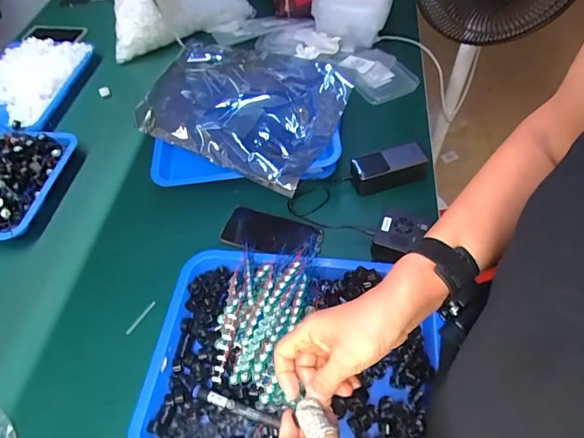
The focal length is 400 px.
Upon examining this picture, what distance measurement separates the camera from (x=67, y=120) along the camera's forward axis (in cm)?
83.6

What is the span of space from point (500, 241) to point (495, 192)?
0.04m

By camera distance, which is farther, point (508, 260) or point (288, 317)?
point (288, 317)

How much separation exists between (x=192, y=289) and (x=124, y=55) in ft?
2.03

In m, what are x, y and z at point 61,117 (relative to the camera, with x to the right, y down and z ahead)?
(-0.479, -0.212, 0.832)

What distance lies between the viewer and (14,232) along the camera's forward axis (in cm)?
67.3

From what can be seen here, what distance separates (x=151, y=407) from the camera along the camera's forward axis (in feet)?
1.68

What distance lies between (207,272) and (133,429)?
233 millimetres

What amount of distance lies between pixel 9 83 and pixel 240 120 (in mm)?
579

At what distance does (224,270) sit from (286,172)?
0.19 meters

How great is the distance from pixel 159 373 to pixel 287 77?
53.4cm

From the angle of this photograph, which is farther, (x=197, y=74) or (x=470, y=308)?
(x=197, y=74)

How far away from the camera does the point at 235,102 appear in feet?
2.27

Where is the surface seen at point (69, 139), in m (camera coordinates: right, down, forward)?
(-0.437, -0.156, 0.785)

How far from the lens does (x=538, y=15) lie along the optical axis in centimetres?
74.1

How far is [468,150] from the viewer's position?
1608 mm

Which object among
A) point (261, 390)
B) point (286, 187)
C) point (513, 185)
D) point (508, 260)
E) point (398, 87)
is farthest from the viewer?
point (398, 87)

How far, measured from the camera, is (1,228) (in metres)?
0.69

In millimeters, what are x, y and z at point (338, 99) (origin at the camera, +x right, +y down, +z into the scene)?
(80, -208, 697)

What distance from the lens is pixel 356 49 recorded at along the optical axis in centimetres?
92.6

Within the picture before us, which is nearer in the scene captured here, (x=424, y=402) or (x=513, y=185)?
(x=513, y=185)

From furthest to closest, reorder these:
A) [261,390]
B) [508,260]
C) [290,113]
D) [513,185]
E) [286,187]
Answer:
[290,113], [286,187], [261,390], [513,185], [508,260]

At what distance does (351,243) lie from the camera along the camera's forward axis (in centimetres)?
67.5
